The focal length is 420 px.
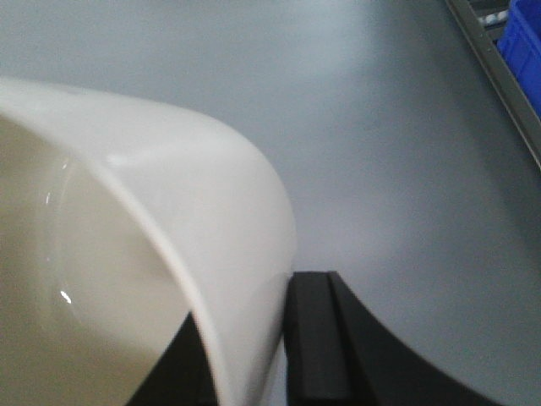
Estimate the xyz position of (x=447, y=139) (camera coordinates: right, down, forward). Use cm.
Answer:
(55.9, -15.5, 132.5)

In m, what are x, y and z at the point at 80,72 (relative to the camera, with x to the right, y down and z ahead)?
(-0.710, -0.439, 1.582)

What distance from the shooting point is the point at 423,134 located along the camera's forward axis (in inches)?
52.87

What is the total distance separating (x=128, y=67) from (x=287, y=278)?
5.366 feet

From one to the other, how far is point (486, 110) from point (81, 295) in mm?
1467

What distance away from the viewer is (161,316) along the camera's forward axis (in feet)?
0.524

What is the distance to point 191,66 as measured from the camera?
156.1 cm

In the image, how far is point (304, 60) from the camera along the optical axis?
1545 millimetres

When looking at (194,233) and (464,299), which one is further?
(464,299)

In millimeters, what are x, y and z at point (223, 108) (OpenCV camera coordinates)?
(-161, -279, 1450)

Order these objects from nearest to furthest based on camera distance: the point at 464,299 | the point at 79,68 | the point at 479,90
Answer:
1. the point at 464,299
2. the point at 479,90
3. the point at 79,68

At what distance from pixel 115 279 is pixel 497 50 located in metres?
1.382

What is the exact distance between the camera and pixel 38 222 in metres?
0.160

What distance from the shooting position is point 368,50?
61.06 inches

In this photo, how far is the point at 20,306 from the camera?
159mm

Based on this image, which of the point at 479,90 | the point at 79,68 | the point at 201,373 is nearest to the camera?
the point at 201,373

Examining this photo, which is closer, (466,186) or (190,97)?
(466,186)

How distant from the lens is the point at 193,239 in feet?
0.258

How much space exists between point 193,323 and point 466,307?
3.732ft

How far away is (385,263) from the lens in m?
1.137

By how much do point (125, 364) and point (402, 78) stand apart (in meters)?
1.482

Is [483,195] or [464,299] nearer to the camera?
[464,299]

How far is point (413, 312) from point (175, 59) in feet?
3.927
